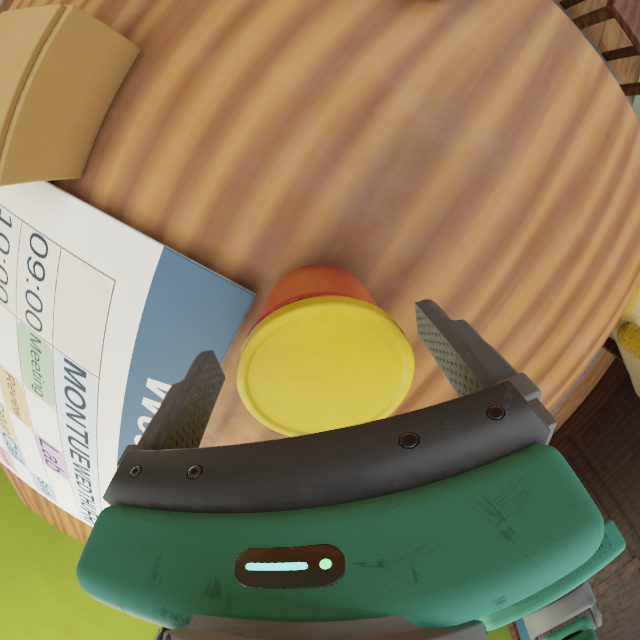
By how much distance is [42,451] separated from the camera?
33.1 cm

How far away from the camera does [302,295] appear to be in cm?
14.8

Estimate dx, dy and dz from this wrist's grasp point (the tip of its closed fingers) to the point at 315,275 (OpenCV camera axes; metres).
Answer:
(0.000, -0.041, 0.036)

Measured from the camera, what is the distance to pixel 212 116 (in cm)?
17.2

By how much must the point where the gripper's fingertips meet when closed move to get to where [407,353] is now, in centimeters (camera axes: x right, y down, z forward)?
(5.2, 0.7, 0.3)

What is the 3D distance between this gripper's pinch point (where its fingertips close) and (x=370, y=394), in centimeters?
5.1

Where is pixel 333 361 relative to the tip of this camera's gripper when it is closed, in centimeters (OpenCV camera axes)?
(1.0, 1.0, 0.3)

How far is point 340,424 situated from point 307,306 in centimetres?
9.0

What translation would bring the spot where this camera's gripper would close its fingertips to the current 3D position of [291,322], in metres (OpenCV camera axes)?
(-0.011, -0.011, -0.012)

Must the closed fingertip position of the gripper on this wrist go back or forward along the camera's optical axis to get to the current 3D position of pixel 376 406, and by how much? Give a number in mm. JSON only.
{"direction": "forward", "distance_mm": 24}

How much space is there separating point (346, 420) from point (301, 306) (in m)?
0.09

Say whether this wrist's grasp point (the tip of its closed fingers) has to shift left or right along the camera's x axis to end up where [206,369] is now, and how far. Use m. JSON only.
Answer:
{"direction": "left", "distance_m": 0.055}

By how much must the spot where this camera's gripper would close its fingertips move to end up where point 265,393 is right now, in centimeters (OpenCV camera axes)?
(-2.9, 3.1, 1.1)

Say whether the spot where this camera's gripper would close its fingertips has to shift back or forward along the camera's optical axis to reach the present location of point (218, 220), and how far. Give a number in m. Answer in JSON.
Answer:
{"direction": "forward", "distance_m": 0.056}

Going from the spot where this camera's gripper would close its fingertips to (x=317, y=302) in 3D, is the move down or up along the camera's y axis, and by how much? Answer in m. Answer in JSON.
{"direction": "up", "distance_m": 0.020}

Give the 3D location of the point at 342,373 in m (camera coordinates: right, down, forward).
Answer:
(0.013, 0.030, 0.160)

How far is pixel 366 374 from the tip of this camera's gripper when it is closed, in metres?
0.04

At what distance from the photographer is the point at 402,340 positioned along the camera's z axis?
0.493 ft

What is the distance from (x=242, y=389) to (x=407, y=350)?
0.10 m

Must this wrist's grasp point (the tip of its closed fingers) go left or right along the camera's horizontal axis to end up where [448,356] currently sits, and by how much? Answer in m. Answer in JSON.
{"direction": "right", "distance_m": 0.054}
